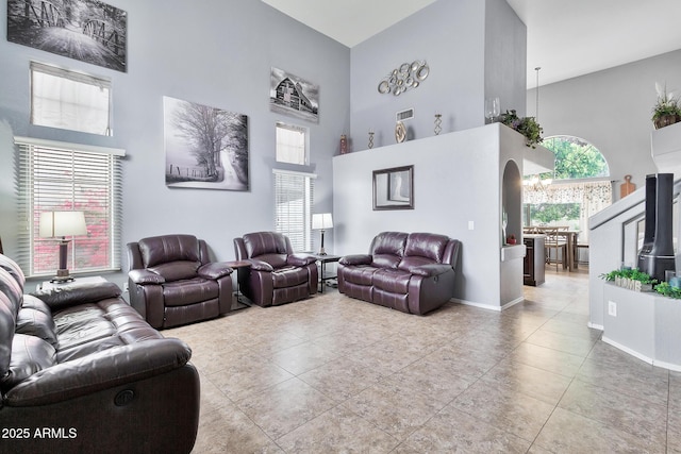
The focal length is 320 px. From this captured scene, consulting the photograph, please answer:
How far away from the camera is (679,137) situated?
4.29m

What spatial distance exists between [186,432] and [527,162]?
5859 millimetres

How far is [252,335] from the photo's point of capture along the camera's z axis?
3469mm

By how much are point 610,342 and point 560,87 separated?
8113 millimetres

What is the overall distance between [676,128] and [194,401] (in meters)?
6.33

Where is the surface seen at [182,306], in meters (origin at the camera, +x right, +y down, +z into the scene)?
(-1.85, 0.93, 3.73)

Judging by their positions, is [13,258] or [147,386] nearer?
[147,386]

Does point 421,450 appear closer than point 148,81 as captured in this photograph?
Yes

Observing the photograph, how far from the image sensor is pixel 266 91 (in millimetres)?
5539

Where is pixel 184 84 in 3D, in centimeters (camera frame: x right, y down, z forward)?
(-224, -204, 458)

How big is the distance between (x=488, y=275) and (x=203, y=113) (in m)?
4.75

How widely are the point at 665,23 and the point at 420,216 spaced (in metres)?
6.08

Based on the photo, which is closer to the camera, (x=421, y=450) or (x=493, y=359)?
(x=421, y=450)

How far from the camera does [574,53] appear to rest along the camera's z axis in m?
7.10

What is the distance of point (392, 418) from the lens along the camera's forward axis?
2.01 metres

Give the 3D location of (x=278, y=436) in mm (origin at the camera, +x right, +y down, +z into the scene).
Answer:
(-360, 1212, 1848)

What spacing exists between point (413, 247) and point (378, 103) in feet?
10.4

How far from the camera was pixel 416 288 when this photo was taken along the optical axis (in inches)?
159

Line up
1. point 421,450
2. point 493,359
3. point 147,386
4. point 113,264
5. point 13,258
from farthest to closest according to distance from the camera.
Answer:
point 113,264
point 13,258
point 493,359
point 421,450
point 147,386

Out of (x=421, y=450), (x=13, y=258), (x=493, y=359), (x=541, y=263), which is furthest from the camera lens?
(x=541, y=263)

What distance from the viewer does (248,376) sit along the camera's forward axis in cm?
255

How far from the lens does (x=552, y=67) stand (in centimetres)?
779

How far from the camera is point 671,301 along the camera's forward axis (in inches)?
104
